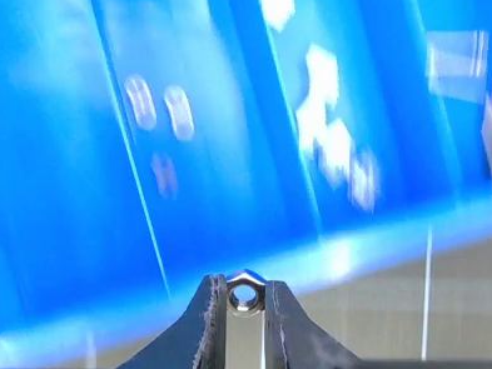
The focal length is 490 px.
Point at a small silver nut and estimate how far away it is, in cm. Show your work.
Position in the image: (249, 305)
Edge pixels: (246, 270), (246, 315)
Size in the image = 315 - 270 = 45 px
True size ≈ 1.3 cm
Distance from the camera = focal length × true size / size in the image = 490 × 1.3 / 45 = 14.2 cm
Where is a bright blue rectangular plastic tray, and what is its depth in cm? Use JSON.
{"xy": [122, 116], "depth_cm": 29.1}
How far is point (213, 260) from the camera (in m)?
0.298
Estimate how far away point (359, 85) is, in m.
0.315
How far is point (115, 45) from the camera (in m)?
0.291
